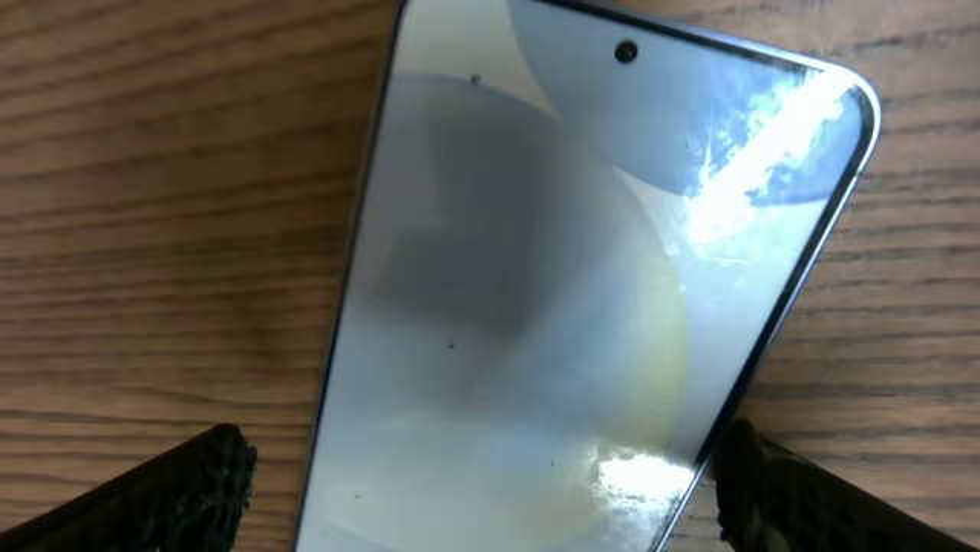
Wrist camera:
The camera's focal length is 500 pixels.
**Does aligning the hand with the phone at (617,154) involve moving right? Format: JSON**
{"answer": true}

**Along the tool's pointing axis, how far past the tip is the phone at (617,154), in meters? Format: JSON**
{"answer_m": 0.011}

